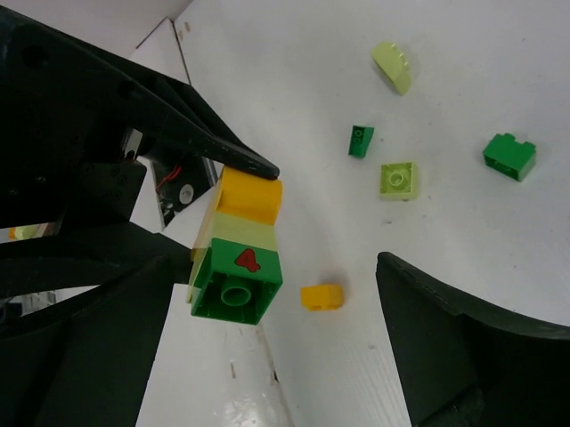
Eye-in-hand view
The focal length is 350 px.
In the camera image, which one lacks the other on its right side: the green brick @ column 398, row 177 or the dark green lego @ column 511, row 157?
the dark green lego
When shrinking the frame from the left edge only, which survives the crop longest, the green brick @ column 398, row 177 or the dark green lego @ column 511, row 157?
the dark green lego
